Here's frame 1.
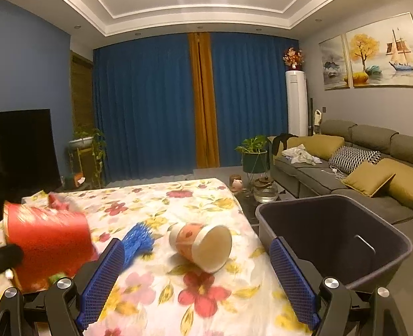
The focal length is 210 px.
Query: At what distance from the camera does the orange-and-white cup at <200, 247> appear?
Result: ~0.26 m
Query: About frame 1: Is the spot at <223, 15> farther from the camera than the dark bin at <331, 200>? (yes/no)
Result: Yes
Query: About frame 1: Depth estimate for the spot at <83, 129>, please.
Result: ~2.38 m
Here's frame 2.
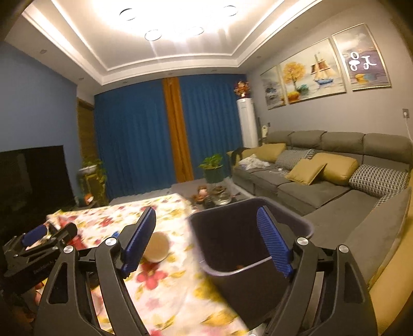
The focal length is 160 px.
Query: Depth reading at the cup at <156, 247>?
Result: ~0.31 m
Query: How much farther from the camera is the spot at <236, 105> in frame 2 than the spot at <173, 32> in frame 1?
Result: 0.62 m
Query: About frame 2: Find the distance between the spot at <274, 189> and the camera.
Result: ~1.68 m
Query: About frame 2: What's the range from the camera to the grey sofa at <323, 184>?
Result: ~1.33 m
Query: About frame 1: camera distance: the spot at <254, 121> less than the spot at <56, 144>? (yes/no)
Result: No
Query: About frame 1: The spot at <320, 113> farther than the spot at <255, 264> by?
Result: ~2.67 m
